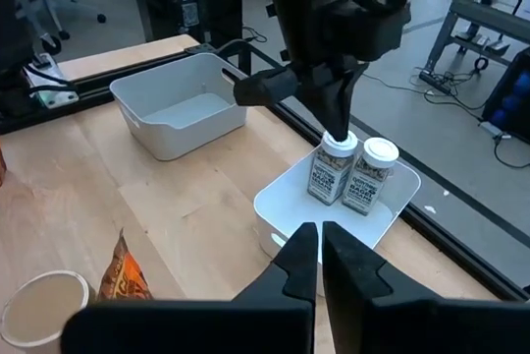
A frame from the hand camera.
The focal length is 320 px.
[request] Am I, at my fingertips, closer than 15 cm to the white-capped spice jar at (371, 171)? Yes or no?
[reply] No
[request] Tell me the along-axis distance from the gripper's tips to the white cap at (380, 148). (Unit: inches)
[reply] 11.4 in
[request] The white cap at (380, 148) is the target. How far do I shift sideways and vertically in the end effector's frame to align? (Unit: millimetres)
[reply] 105 mm right, 48 mm down
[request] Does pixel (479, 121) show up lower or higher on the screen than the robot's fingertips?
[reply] Higher
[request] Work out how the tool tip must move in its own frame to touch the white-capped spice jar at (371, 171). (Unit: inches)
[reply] 3.8 in right, 3.1 in down, 11.3 in forward
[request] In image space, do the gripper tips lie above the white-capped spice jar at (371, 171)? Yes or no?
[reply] No
